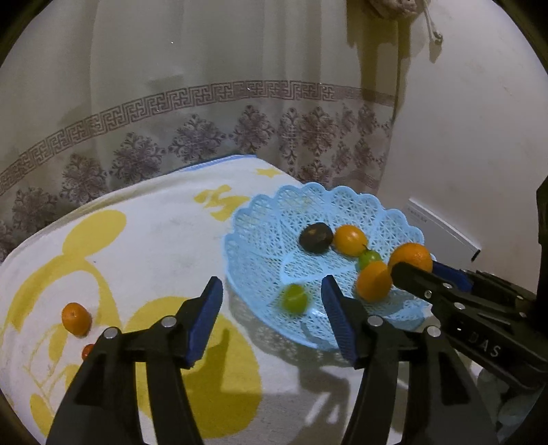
Not the length, the width: how wide is the green tomato seen at x=294, y=295, in inches? A rough figure will do.
1 inch.
How far from the orange seen at x=373, y=283 is the green tomato seen at x=294, y=295, in inches? A rough figure will do.
3 inches.
From the camera's point of view, is the light-blue lattice basket or the orange seen at x=373, y=283 farther away?
The light-blue lattice basket.
